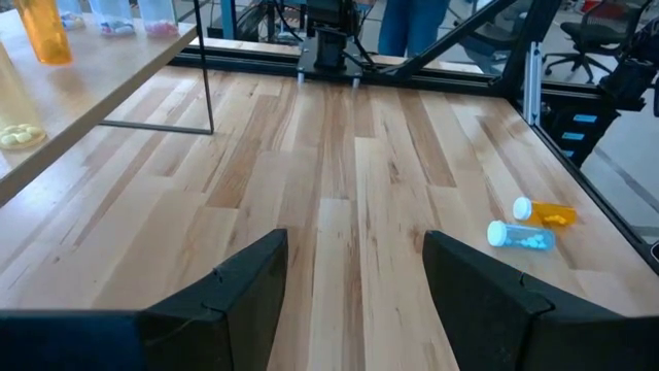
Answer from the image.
Estimate the camera's range to the point at (492,238). Use a full sentence.

The depth of the point at (492,238) is 354mm.

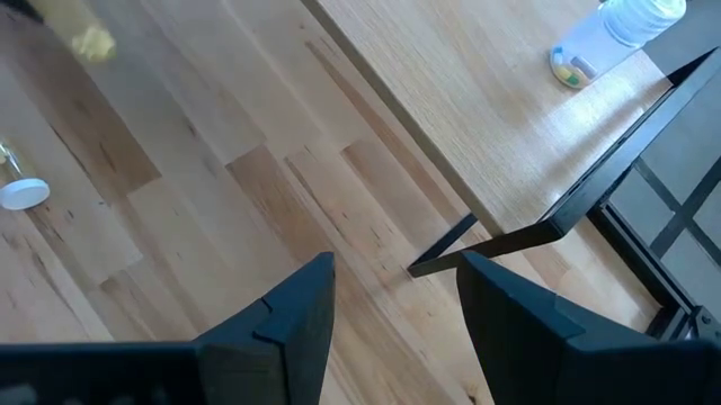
Estimate the camera's range to the point at (208,37). Use a full sentence.

The depth of the point at (208,37) is 341mm.

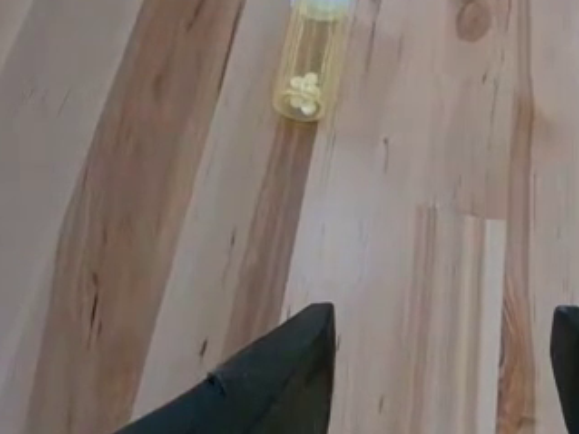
Estimate the camera's range to the point at (563,275). Use a full sentence.

The depth of the point at (563,275) is 234mm.

